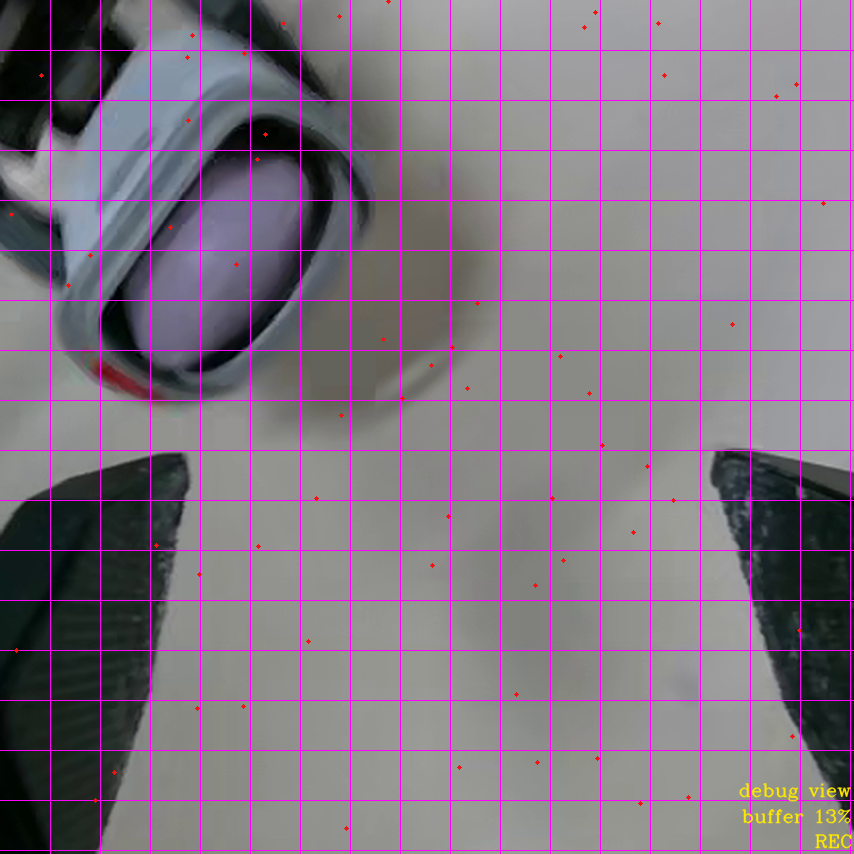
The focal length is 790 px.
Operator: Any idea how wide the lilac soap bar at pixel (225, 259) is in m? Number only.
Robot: 0.025
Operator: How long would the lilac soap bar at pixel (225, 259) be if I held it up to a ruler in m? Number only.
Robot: 0.047
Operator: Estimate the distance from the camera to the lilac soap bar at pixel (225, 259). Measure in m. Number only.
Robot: 0.146
